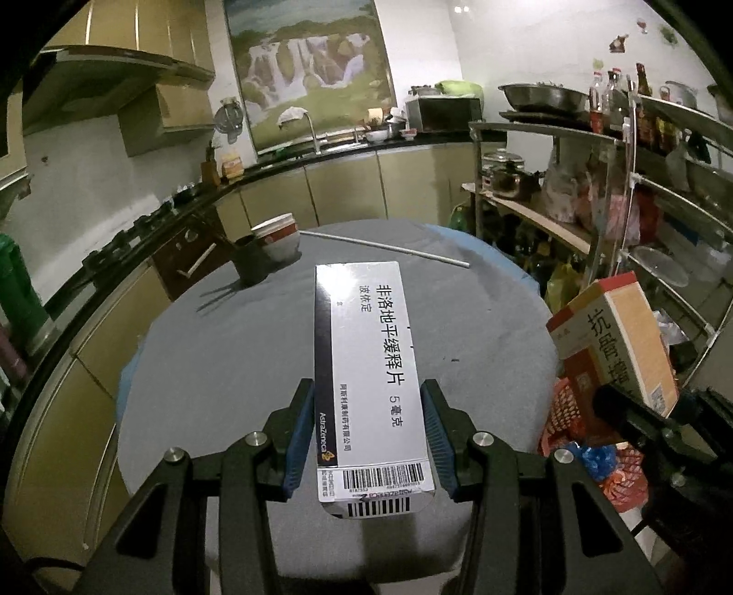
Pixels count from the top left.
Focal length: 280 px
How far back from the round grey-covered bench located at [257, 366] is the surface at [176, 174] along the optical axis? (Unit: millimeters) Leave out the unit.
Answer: 1119
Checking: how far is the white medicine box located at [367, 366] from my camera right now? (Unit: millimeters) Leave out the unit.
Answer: 118
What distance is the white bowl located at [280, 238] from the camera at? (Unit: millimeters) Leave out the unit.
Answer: 628
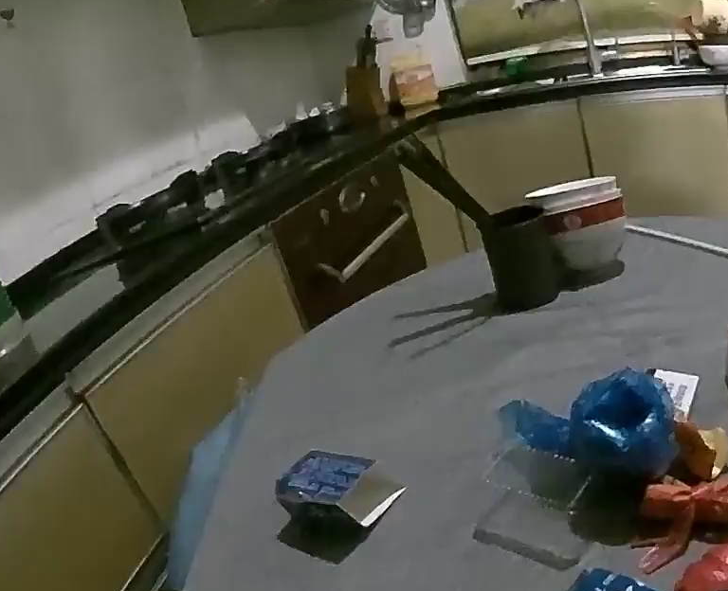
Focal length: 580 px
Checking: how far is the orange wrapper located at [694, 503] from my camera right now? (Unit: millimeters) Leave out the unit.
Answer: 284
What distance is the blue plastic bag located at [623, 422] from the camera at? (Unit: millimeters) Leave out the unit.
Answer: 315
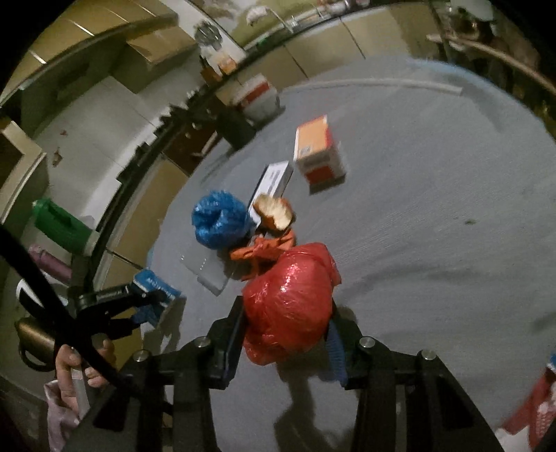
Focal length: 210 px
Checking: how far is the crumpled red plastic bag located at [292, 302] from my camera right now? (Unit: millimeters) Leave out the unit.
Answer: 101
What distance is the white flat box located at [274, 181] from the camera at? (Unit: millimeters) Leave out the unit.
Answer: 285
